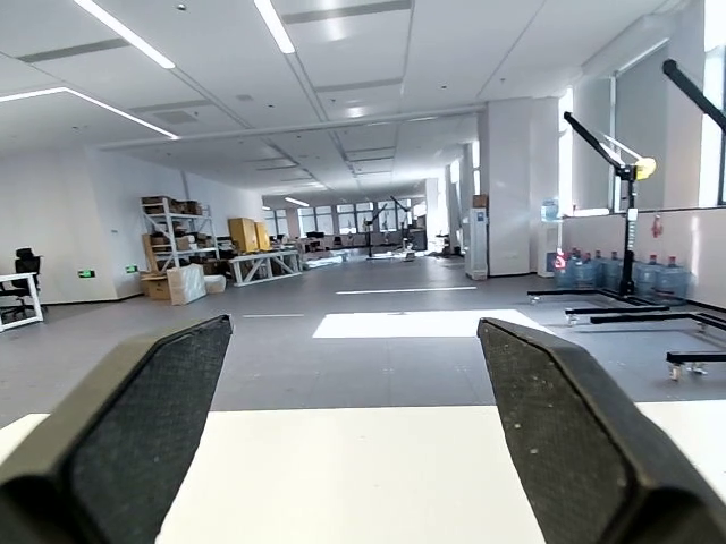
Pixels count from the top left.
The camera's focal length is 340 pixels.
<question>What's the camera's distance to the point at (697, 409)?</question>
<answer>roughly 38 centimetres</answer>
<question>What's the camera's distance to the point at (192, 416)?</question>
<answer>roughly 8 centimetres</answer>
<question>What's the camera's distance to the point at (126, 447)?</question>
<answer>roughly 6 centimetres</answer>
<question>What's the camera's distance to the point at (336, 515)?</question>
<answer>roughly 29 centimetres</answer>
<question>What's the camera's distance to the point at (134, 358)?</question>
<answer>roughly 6 centimetres</answer>
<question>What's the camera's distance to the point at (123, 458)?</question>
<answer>roughly 6 centimetres</answer>
